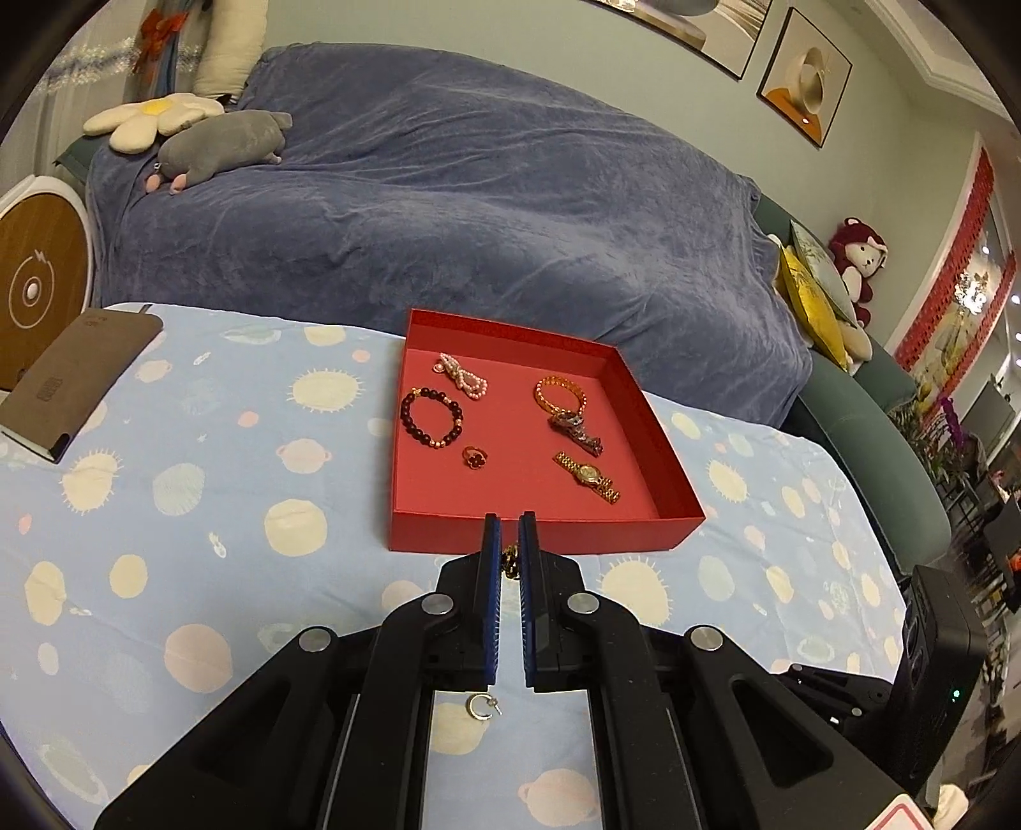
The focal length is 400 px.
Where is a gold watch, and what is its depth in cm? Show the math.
Location: (586, 474)
Edges: (556, 454), (619, 496)
Size in the image = √((619 − 556)² + (496 − 454)²) = 76 px
Actual size ≈ 6.8 cm
Depth = focal length × actual size ÷ size in the image = 400 × 6.8 ÷ 76 = 35.8 cm
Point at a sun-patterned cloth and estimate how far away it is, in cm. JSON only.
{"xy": [210, 517], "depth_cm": 20.8}
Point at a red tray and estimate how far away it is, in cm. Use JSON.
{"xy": [441, 502], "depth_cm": 28.7}
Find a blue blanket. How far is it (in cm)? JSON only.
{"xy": [434, 180], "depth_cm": 93.2}
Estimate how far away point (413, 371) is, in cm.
38.4
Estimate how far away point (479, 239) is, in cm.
77.0
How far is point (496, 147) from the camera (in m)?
0.947
